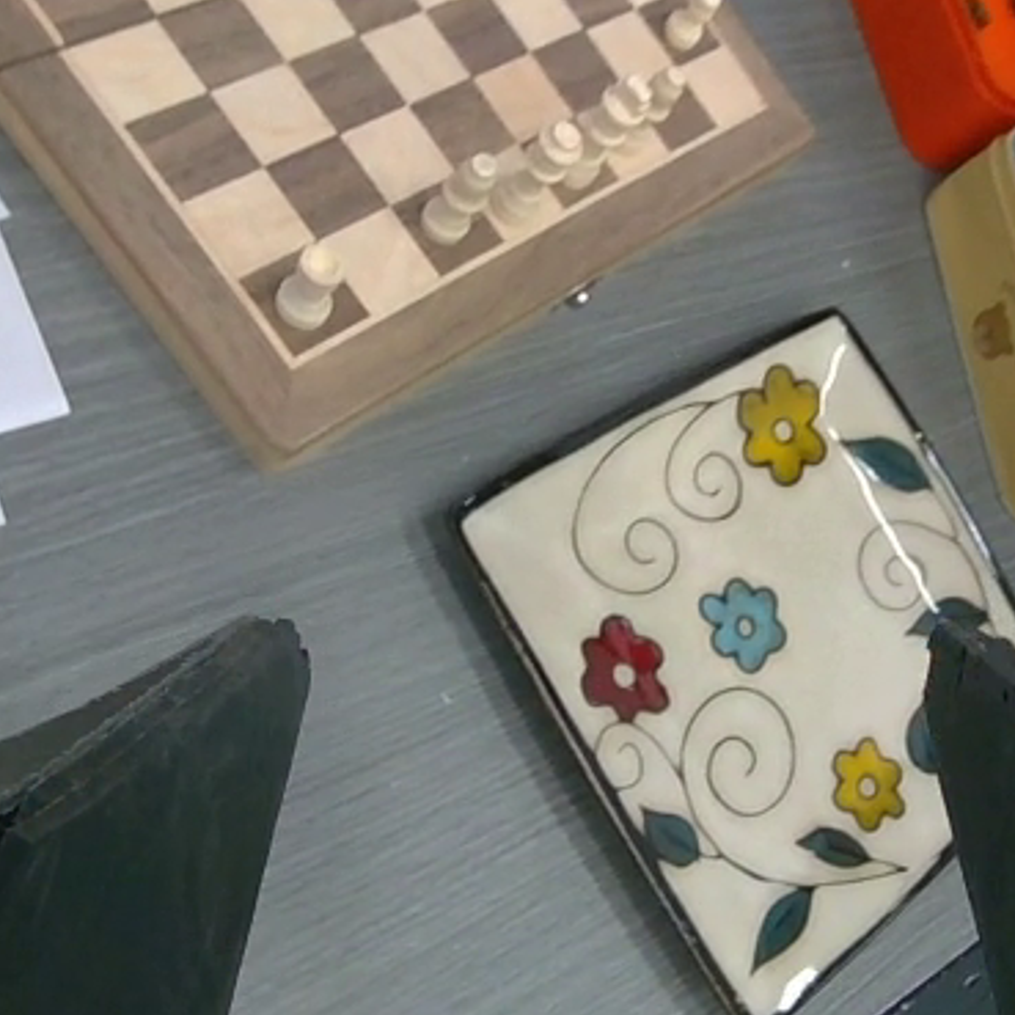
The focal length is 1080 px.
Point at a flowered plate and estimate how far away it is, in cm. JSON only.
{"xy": [722, 584], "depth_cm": 41.3}
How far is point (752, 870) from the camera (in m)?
0.39
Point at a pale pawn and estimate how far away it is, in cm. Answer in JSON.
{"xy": [463, 193], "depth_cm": 35.2}
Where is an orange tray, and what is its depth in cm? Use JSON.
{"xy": [958, 81], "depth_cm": 51.1}
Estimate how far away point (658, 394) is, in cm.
43.2
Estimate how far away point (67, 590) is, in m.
0.32
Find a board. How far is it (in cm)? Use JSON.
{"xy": [243, 53], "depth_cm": 35.9}
